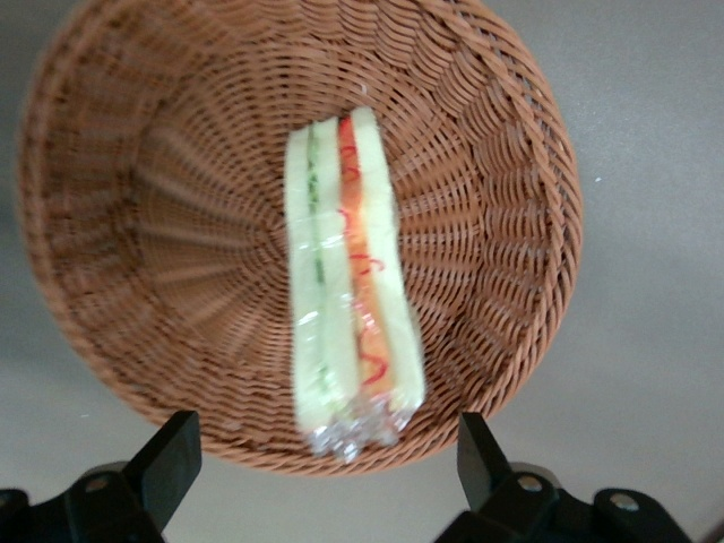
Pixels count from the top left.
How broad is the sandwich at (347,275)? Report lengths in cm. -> 4.8 centimeters.
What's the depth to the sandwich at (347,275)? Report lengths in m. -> 0.185 meters.
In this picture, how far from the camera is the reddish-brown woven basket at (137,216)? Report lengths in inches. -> 10.7 inches.
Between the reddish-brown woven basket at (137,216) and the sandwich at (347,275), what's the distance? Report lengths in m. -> 0.164 meters.
